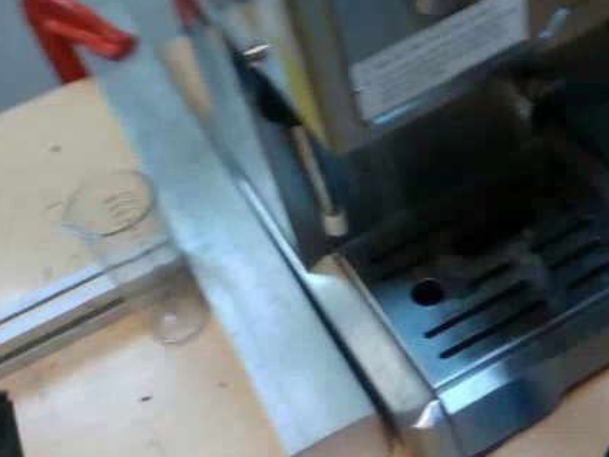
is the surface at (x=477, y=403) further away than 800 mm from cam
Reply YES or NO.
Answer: NO
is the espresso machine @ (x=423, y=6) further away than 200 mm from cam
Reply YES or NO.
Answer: YES
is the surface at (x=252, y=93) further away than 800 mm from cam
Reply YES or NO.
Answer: NO
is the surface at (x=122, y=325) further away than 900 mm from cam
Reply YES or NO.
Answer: NO
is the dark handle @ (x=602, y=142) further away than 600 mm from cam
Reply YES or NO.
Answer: NO
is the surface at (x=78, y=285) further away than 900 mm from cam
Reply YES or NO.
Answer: NO
